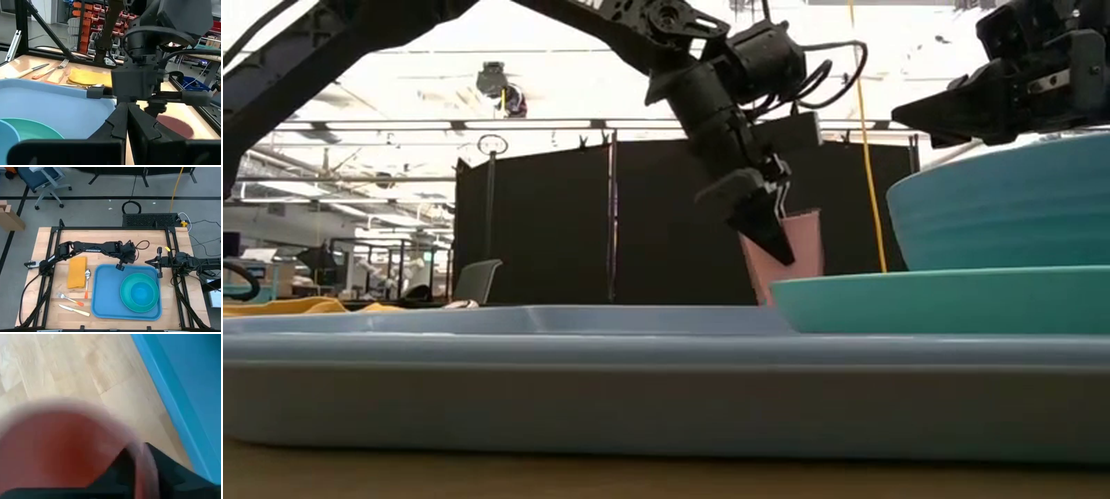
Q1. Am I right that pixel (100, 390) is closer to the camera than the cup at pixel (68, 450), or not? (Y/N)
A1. N

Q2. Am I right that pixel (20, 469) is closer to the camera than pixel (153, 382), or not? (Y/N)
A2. Y

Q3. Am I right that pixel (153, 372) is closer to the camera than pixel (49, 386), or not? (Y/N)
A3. Y

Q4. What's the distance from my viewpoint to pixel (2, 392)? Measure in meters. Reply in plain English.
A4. The scene depth at pixel (2, 392) is 0.225 metres.

